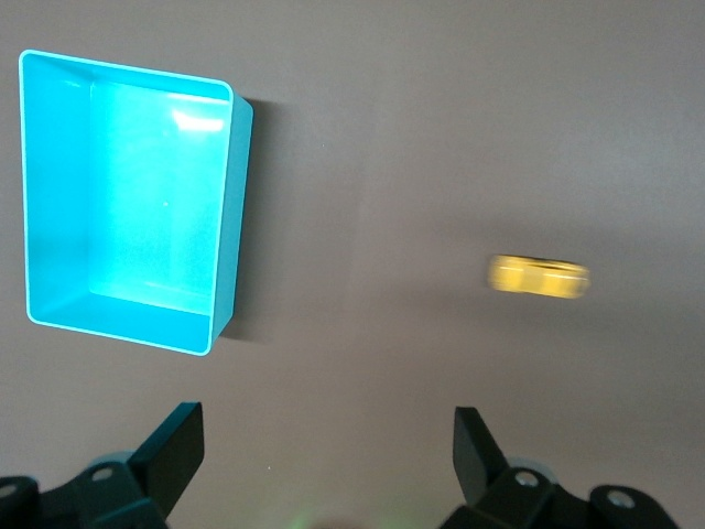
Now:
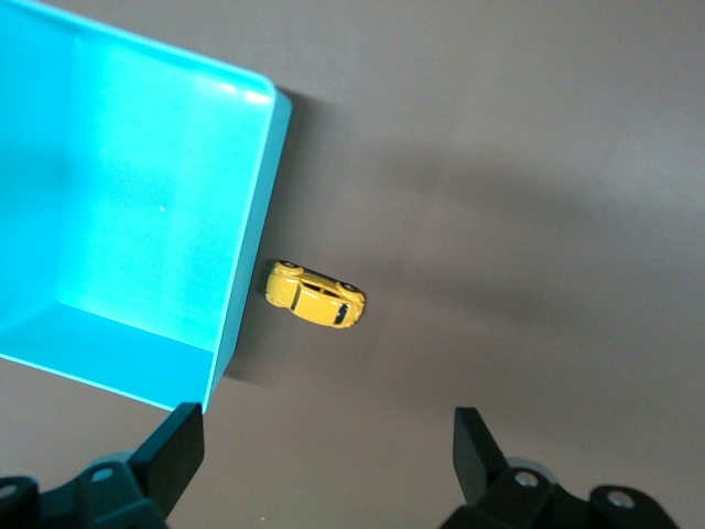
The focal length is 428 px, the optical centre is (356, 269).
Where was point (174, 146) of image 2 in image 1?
[169, 154]
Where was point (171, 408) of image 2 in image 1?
[181, 352]
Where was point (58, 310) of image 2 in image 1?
[89, 298]
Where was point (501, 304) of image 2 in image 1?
[439, 246]
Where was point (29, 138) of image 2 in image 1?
[62, 158]
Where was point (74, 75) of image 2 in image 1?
[92, 111]
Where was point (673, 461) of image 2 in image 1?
[611, 366]
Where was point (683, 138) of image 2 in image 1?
[550, 92]
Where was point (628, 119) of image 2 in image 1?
[506, 84]
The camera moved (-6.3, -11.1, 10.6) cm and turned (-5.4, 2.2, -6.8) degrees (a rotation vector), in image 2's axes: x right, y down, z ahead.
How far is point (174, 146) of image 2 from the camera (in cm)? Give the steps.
Match in image 1: (169, 154)
Lens distortion: small
Corrected for the turn = (169, 154) rotated by (5.4, -2.2, 6.8) degrees = (161, 83)
Shift in y = 83 - 146 = -63 px
Pixels from centre = 83 - 269 = -186 px
Depth = (focal length * move down - pixels from centre * move ahead) / shift = (428 * (-11.1) - (-186) * 10.6) / (-63) = (-4750.8 - (-1971.6)) / (-63) = -2779.2 / (-63) = 44.1 cm
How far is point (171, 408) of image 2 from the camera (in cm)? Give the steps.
Match in image 1: (181, 352)
Lens distortion: small
Corrected for the turn = (181, 352) rotated by (5.4, -2.2, 6.8) degrees = (157, 290)
Shift in y = 290 - 408 = -118 px
Pixels from centre = 290 - 269 = 21 px
Depth = (focal length * move down - pixels from centre * move ahead) / shift = (428 * (-11.1) - 21 * 10.6) / (-118) = (-4750.8 - 222.6) / (-118) = -4973.4 / (-118) = 42.1 cm
